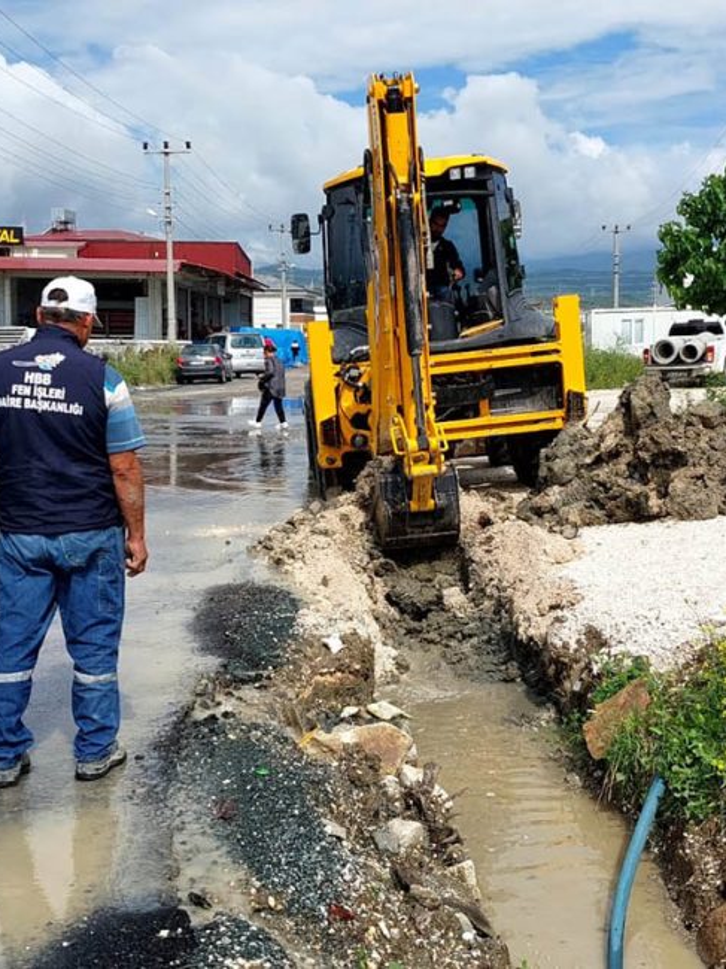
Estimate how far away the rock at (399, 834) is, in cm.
459.8
